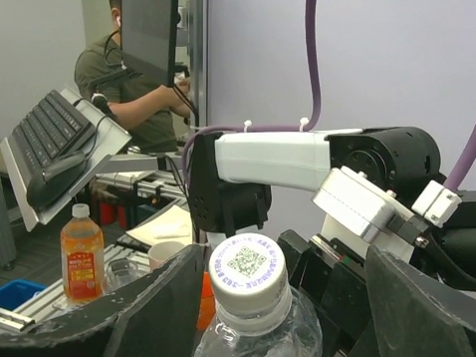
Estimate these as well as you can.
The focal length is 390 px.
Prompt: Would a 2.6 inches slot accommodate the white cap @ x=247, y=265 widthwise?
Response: Yes.

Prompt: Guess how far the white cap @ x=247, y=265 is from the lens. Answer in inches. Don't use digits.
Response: Six inches.

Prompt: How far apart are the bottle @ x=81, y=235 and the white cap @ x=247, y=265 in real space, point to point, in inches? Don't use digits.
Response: Twenty-nine inches.

